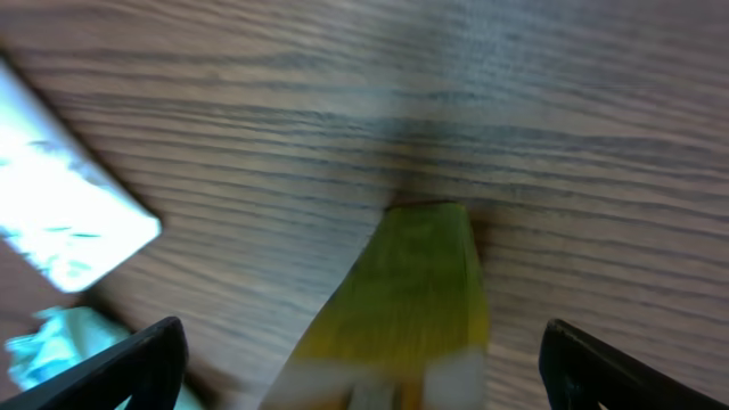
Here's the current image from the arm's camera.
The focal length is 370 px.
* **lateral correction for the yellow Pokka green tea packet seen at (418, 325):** 1.4 cm to the right
